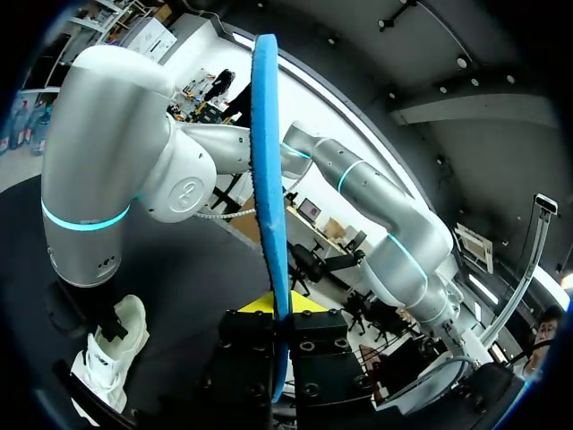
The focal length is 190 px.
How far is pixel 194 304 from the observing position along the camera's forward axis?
1.474 ft

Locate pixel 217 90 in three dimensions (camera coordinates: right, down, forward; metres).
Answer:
(-0.897, -1.705, 1.963)

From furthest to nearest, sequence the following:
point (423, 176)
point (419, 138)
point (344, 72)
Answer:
point (423, 176) > point (419, 138) > point (344, 72)

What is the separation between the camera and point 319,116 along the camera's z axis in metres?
2.850

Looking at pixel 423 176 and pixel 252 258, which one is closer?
pixel 252 258

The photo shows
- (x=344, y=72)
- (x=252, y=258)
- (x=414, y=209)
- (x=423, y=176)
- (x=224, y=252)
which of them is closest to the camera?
(x=414, y=209)

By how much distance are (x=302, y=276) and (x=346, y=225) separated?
145.2 centimetres

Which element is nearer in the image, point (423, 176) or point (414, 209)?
point (414, 209)

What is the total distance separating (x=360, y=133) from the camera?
296.2 cm

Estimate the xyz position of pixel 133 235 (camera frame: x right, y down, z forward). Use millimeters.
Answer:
(-470, 48, 450)

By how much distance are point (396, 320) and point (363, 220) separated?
6.557 feet

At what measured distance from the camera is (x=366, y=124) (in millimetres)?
2528

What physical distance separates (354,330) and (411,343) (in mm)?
2405

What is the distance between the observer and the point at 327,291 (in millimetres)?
3274

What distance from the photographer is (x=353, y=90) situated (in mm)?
2370

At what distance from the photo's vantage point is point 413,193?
3050 millimetres

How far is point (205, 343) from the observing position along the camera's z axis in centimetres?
36.7

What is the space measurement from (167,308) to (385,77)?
11.462 ft

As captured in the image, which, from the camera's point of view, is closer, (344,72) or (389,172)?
(344,72)

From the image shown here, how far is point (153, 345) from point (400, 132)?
12.121 feet

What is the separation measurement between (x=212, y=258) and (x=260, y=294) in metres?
0.231

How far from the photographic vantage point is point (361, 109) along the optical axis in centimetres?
247.7

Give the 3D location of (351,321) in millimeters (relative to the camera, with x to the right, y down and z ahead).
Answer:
(1149, 1750, 2790)
